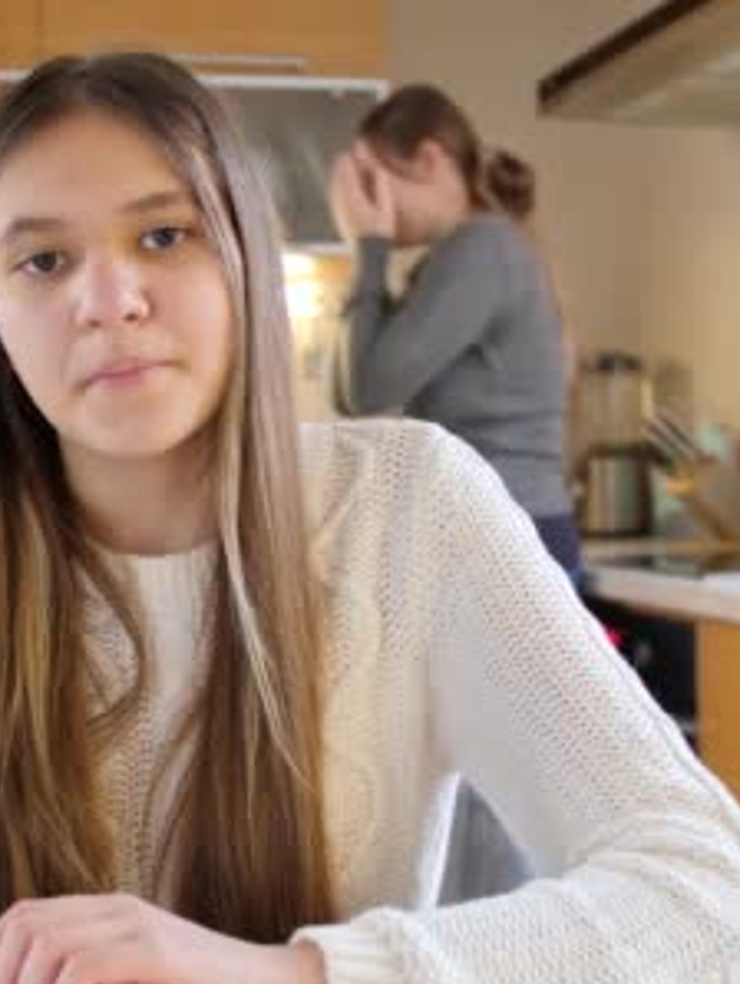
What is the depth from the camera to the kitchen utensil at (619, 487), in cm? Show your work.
Edges: (616, 446), (616, 539)
True size across the line of sight ≈ 18.3 cm
Size in the image = 539 − 446 = 93 px
Focal length ≈ 1520 px
Depth = focal length × true size / size in the image = 1520 × 18.3 / 93 = 299.1 cm
